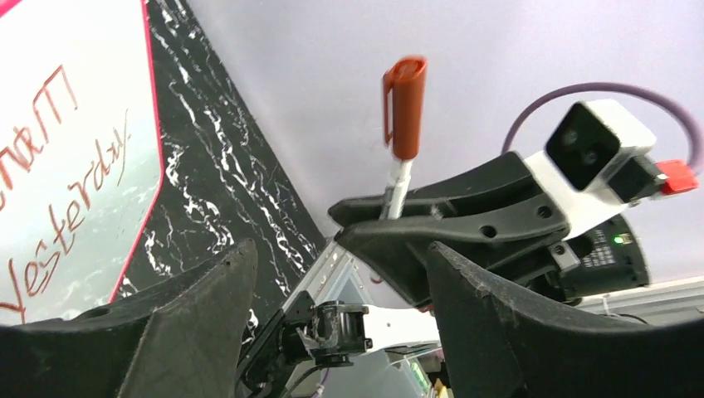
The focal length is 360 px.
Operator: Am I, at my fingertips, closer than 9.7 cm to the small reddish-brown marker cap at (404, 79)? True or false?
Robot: True
